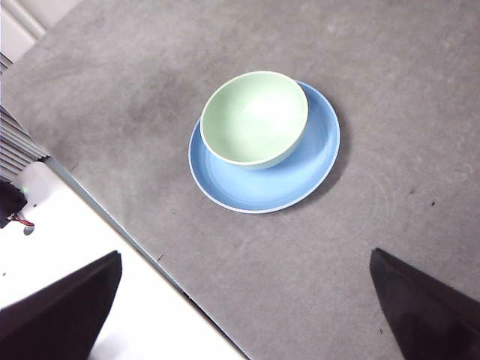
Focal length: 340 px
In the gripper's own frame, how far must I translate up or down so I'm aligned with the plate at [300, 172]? Down: 73 mm
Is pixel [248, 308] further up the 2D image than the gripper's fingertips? No
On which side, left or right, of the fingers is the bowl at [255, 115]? Right
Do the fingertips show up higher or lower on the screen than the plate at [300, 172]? Lower
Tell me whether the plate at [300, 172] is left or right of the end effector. Right
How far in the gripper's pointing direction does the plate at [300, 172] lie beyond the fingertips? 291 mm
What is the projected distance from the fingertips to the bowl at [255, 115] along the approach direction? 362 mm
